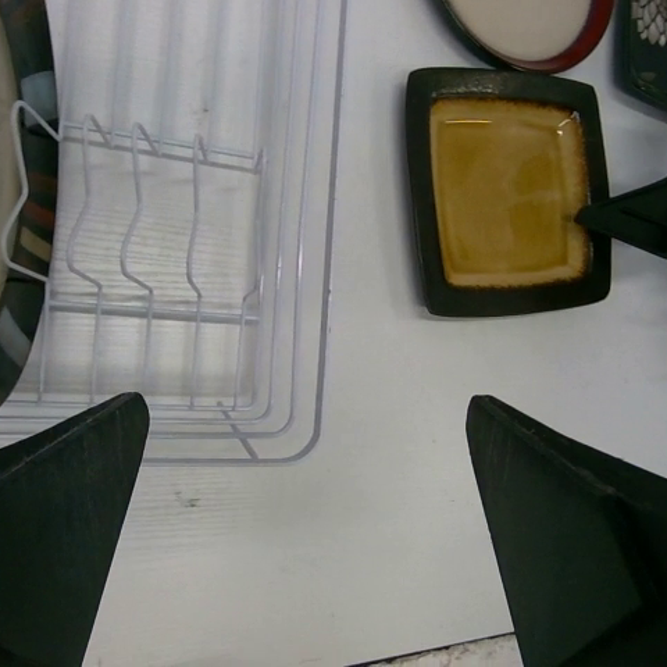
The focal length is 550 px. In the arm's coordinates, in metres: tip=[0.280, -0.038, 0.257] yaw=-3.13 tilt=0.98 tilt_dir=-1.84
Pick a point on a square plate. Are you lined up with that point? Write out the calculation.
Square plate: pixel (430, 86)
Where the gripper would land if lowered straight down: (186, 378)
Gap right in the image ≈ 0.178 m
Gap up in the image ≈ 0.224 m
Image right, in the arm's axes = (cos(yaw), sin(yaw)) = (cos(-3.13), sin(-3.13)) = (-1.000, -0.012)
Image up, in the arm's axes = (-sin(yaw), cos(yaw)) = (0.012, -1.000)
Move = gap right × image right + gap up × image up = 0.178 × (-1.000, -0.012) + 0.224 × (0.012, -1.000) = (-0.175, -0.226) m
Target = tip + move = (0.280, -0.038) + (-0.175, -0.226) = (0.105, -0.264) m
Length of the move = √((-0.175)² + (-0.226)²) = 0.286 m
Lined up (within 0.02 m)? 0.286 ≥ 0.02, so no
